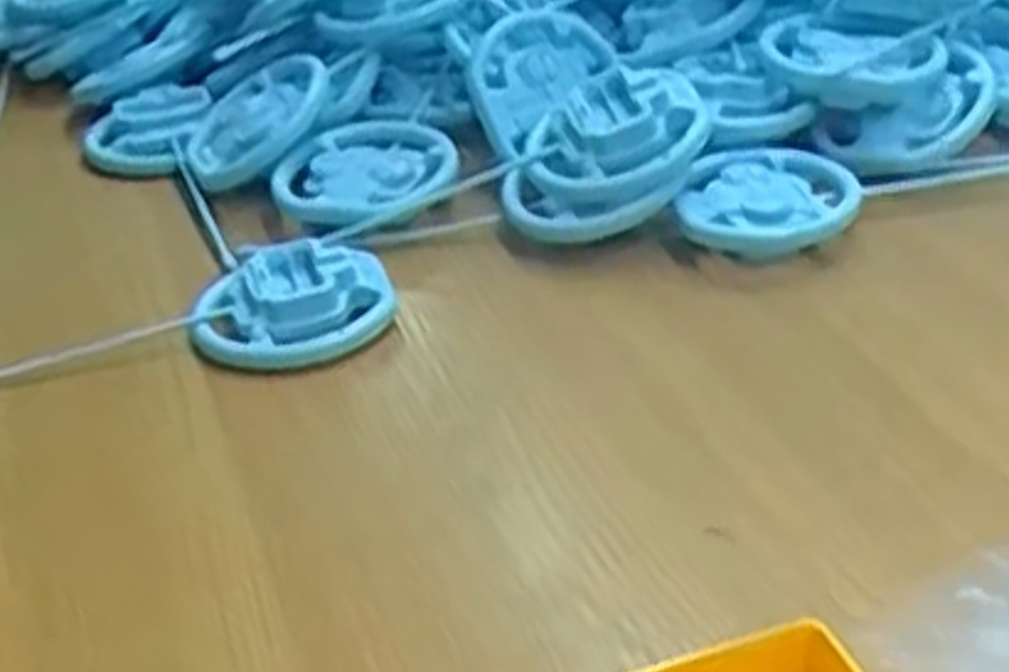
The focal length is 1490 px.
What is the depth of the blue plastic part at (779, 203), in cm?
79.7
